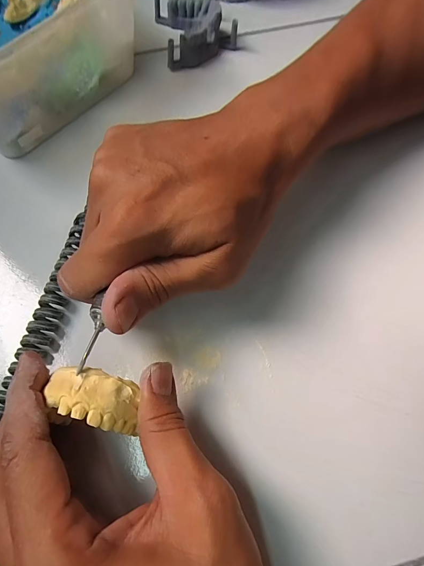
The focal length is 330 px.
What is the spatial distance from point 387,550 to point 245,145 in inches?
8.69

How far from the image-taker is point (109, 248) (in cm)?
14.9

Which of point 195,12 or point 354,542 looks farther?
point 195,12

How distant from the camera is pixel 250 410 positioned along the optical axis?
0.193 metres

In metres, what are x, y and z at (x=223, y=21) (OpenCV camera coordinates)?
(0.007, -0.234, 0.330)

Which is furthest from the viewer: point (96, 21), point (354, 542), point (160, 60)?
point (160, 60)

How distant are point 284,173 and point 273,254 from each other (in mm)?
59

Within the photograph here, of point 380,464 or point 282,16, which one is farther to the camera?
point 282,16

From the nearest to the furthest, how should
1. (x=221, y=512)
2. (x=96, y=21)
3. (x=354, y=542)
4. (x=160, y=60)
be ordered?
(x=221, y=512), (x=354, y=542), (x=96, y=21), (x=160, y=60)

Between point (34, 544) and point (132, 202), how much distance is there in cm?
13.5

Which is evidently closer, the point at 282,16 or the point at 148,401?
the point at 148,401

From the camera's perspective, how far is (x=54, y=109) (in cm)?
24.6

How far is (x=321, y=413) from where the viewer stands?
0.636 feet

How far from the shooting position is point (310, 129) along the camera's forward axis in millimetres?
188

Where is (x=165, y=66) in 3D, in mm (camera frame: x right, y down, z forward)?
(-42, -177, 292)

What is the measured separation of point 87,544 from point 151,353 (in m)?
0.108

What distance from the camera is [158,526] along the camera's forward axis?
11.8 centimetres

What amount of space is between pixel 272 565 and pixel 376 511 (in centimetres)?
6.4

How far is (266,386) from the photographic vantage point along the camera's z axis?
7.82 inches

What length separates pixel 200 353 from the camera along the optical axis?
0.661 feet

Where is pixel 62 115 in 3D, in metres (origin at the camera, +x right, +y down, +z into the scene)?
(-0.115, -0.124, 0.254)

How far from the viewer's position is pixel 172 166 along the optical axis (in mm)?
157

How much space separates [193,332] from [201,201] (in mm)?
85
